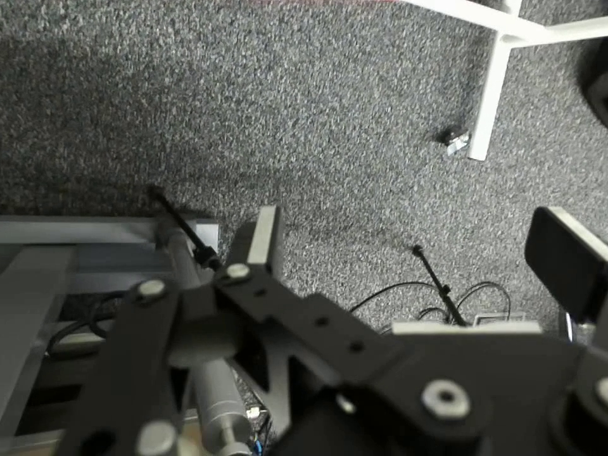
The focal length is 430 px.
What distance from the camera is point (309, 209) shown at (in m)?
1.004

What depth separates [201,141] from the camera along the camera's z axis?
0.892 meters

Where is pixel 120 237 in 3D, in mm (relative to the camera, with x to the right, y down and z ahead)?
(-350, 18, 850)

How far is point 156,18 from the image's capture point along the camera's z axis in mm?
813

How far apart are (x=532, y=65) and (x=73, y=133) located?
1088 mm

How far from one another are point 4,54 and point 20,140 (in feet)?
0.468

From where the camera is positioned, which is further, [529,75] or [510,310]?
[510,310]

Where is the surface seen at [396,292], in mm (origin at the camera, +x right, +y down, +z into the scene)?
(248, 171, 1142)

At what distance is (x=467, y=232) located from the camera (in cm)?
116.9

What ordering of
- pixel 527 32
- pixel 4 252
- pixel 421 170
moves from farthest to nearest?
pixel 421 170 > pixel 527 32 > pixel 4 252

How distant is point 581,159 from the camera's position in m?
1.240

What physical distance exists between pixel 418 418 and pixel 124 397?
0.171 feet

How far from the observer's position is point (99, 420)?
0.250ft

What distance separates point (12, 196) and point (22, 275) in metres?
0.214

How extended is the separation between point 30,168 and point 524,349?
913 millimetres

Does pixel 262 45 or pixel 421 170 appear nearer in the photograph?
pixel 262 45

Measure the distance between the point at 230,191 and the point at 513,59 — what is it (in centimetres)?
79.1

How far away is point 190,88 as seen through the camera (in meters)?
0.861

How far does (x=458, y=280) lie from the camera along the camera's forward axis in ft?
3.940

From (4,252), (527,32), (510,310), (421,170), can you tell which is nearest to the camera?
(4,252)

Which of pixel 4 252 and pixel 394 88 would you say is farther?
pixel 394 88

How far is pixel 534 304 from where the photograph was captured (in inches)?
52.24

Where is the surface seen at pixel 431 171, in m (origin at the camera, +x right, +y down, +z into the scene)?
(0.325, -0.144, 1.084)
